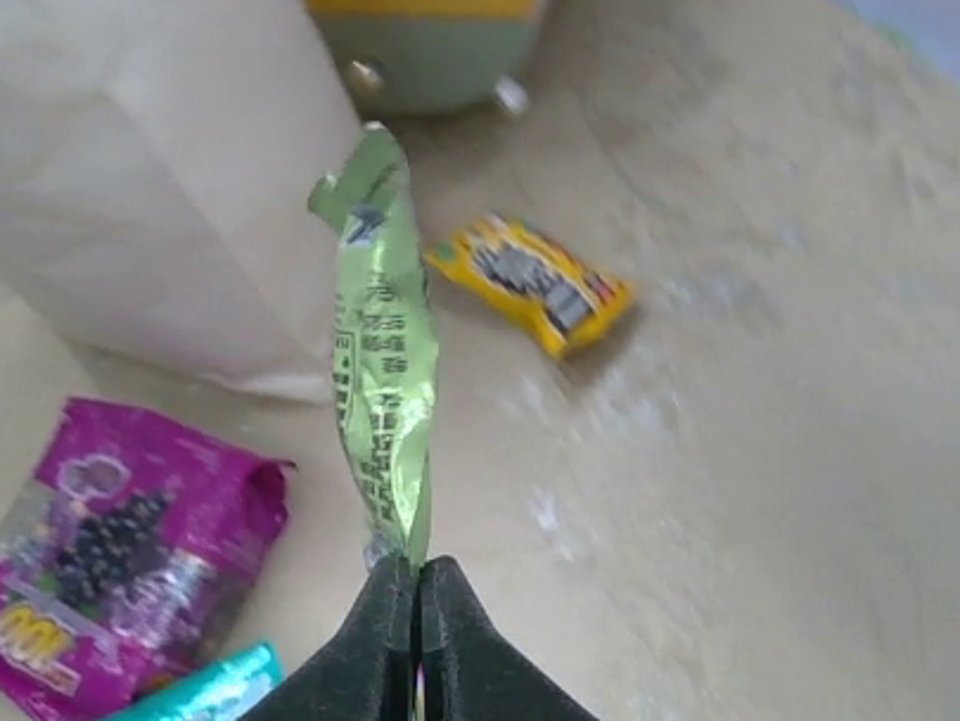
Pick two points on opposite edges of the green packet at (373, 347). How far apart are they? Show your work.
Physical size ≈ 1.6 cm
Edge pixels: (335, 352), (434, 339)
Apparent size = √((434 − 335)² + (352 − 339)²) = 100 px
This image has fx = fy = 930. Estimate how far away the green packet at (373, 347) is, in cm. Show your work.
Depth = focal length × physical size ÷ apparent size = 930 × 1.6 ÷ 100 = 14.9 cm
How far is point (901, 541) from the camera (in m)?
0.437
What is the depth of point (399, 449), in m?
0.139
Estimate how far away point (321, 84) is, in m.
0.450
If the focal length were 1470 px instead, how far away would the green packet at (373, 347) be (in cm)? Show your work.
Depth = focal length × physical size ÷ apparent size = 1470 × 1.6 ÷ 100 = 23.5 cm
